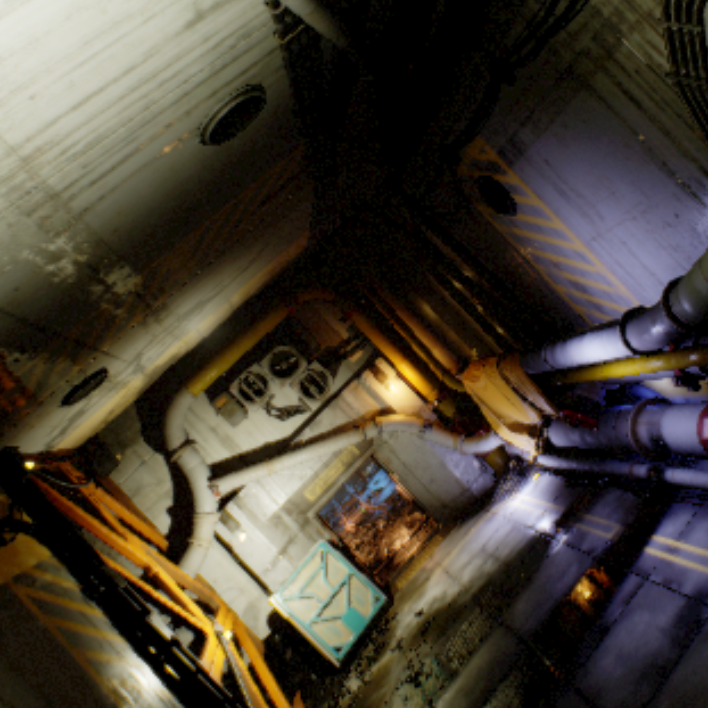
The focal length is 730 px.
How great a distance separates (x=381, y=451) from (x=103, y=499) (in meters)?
6.01

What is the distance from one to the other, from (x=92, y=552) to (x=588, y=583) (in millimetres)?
7645

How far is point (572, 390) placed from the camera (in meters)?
12.3

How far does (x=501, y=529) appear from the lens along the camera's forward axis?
14.9 m

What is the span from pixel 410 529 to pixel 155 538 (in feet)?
21.5

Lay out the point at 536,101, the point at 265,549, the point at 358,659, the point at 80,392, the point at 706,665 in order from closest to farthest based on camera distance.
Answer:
the point at 706,665, the point at 536,101, the point at 80,392, the point at 358,659, the point at 265,549

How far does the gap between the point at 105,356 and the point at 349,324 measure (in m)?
7.11

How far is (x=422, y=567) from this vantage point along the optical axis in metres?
17.3

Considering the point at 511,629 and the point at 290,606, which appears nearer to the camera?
the point at 511,629

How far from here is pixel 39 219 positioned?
21.3 ft

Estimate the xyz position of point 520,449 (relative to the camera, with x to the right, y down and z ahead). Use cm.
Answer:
(373, 200, 1624)

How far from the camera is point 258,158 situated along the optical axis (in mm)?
9279

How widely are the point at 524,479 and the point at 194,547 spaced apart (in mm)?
7074

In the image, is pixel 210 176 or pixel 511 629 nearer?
pixel 210 176

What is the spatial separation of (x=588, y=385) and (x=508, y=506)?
14.2 ft

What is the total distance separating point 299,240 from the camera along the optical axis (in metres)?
16.2

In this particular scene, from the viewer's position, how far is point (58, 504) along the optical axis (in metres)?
13.6

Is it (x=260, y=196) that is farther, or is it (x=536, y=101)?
(x=260, y=196)

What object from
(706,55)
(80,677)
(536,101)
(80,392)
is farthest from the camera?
(80,392)

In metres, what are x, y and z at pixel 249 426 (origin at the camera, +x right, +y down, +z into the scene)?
(-2.27, 1.50, 17.84)

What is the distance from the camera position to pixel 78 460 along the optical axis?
17.1 m

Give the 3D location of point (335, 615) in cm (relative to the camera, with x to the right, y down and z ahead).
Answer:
(-22, 528, 1663)

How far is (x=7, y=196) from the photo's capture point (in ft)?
19.0
